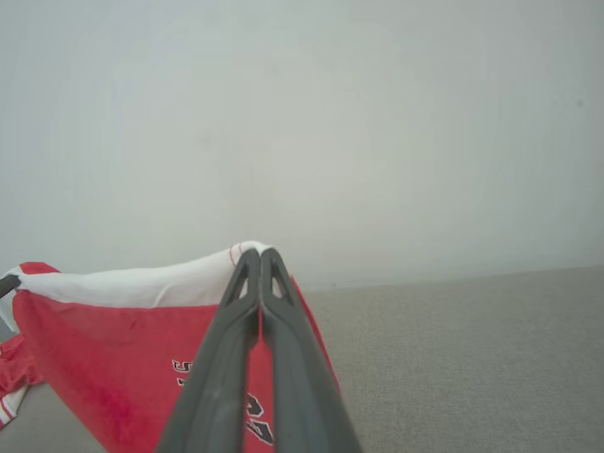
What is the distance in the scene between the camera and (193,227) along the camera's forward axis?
0.633 meters

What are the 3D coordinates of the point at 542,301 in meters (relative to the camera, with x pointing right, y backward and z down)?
(0.290, -0.394, 0.091)

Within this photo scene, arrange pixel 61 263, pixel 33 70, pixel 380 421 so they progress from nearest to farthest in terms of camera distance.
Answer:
1. pixel 380 421
2. pixel 33 70
3. pixel 61 263

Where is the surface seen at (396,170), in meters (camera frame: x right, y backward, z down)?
(0.157, -0.538, -0.095)

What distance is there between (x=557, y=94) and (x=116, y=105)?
727mm

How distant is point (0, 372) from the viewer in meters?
0.369

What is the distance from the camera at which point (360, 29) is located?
1.502 feet

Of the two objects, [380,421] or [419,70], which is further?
[419,70]

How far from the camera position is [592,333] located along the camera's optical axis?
1.103 ft

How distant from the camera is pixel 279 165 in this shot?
0.557 metres

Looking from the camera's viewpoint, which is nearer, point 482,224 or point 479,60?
point 479,60

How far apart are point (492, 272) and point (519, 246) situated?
63 millimetres

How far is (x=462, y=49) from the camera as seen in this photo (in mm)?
455

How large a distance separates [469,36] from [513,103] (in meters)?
0.119

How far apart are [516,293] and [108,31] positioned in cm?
75.0

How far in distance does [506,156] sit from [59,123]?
0.829 m

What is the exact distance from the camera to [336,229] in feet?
1.956

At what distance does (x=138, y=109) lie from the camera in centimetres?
54.4

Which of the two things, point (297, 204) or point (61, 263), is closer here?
point (297, 204)

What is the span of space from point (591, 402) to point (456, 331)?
0.402ft

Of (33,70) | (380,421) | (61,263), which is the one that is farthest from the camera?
(61,263)

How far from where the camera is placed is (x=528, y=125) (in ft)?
1.597

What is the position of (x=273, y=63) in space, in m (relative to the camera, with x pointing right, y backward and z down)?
(-0.047, -0.489, -0.264)
